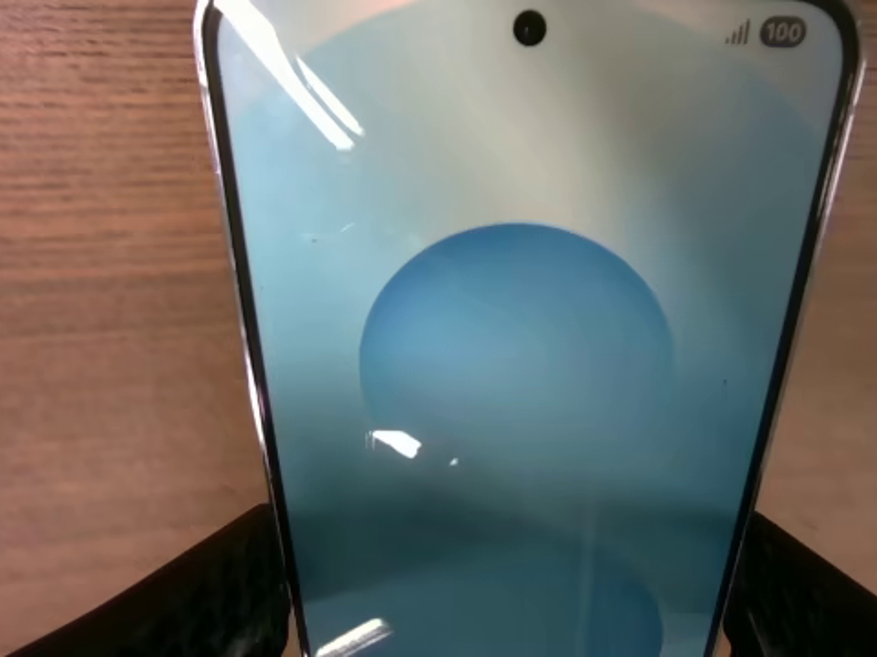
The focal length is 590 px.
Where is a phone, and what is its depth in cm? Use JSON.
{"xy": [525, 172], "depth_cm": 6.7}
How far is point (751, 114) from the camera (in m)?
0.065
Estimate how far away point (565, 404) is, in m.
0.078
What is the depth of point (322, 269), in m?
0.071
